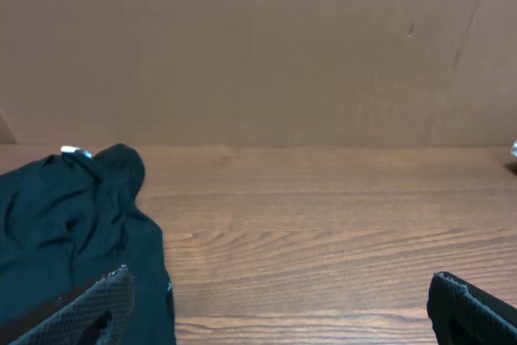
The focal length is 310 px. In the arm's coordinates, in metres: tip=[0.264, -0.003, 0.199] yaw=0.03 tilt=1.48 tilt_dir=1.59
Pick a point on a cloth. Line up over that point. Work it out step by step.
Cloth: at (64, 228)
Going straight down, the gripper lands: below the picture
Gap right in the picture: about -0.225 m
Gap up in the picture: about 0.187 m
Picture right, in the arm's axes = (cos(yaw), sin(yaw)) = (cos(0.03), sin(0.03)) = (1.000, 0.030)
Picture up, in the arm's axes = (-sin(yaw), cos(yaw)) = (-0.030, 1.000)
Move = gap right * picture right + gap up * picture up = -0.225 * (1.000, 0.030) + 0.187 * (-0.030, 1.000) = (-0.231, 0.180) m
Goal = tip + move = (0.264, -0.003) + (-0.231, 0.180) = (0.033, 0.177) m
Length of the move = sqrt((-0.231)^2 + 0.180^2) = 0.293 m
Lined up to begin with (within 0.02 m)? 0.293 >= 0.02, so no
